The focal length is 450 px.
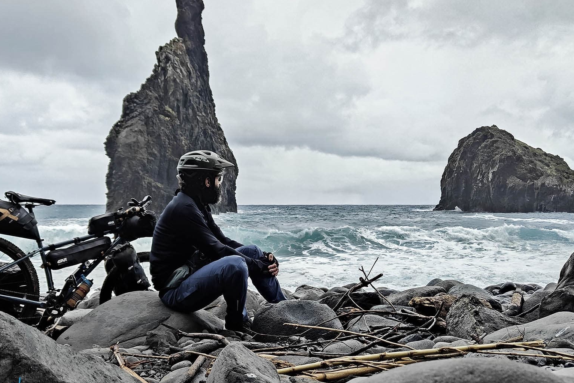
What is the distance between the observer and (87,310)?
5.89 m

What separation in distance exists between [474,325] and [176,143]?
6025 cm

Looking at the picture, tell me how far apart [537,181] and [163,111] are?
58929mm

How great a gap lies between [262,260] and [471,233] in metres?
20.0

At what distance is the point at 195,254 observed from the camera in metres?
4.47

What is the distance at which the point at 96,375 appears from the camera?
2.04 m

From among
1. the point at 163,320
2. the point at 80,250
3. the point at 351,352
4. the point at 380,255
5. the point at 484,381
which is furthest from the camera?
the point at 380,255

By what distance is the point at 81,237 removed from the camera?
5.02 m

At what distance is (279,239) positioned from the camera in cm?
2003

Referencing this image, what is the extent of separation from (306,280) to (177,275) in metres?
7.99

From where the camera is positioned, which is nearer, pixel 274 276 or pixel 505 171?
pixel 274 276

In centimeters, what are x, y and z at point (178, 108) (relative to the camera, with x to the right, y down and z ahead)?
(-1515, -1156, 6316)

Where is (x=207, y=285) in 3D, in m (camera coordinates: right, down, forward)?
(-0.73, 0.85, 4.09)

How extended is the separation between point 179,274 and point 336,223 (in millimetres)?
28705

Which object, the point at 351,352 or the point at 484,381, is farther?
the point at 351,352

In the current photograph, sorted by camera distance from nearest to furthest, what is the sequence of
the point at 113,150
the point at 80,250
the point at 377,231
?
1. the point at 80,250
2. the point at 377,231
3. the point at 113,150

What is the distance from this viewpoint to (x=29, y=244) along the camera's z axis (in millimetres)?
18167

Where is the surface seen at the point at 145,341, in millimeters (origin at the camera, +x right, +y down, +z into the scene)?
(-1259, 1330, 3960)

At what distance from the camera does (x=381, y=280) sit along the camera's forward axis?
1191 centimetres

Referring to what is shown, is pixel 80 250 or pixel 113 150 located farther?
pixel 113 150

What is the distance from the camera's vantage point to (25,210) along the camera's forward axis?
4.68 meters

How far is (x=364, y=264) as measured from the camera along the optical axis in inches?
582

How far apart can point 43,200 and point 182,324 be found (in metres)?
2.13
